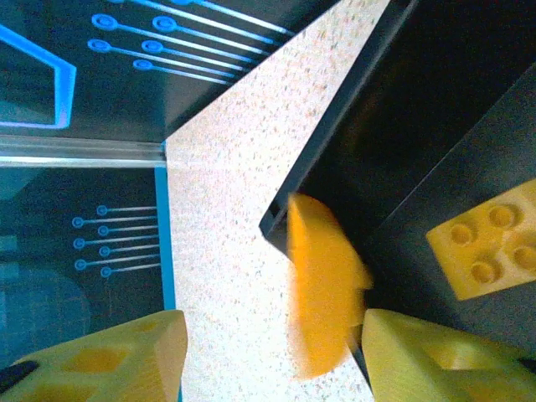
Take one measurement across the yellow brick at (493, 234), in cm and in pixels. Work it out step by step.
True size ≈ 3.3 cm
Endpoints: (479, 205), (518, 285)
Apparent size = √((518 − 479)² + (285 − 205)²) = 89 px
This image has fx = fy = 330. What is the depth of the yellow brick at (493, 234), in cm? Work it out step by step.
Depth = focal length × true size / apparent size = 330 × 3.3 / 89 = 12.2 cm
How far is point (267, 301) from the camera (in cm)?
30.0
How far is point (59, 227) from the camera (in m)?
0.551
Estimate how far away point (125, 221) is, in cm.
60.8
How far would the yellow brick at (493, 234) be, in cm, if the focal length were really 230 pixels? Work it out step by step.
Depth = focal length × true size / apparent size = 230 × 3.3 / 89 = 8.5 cm
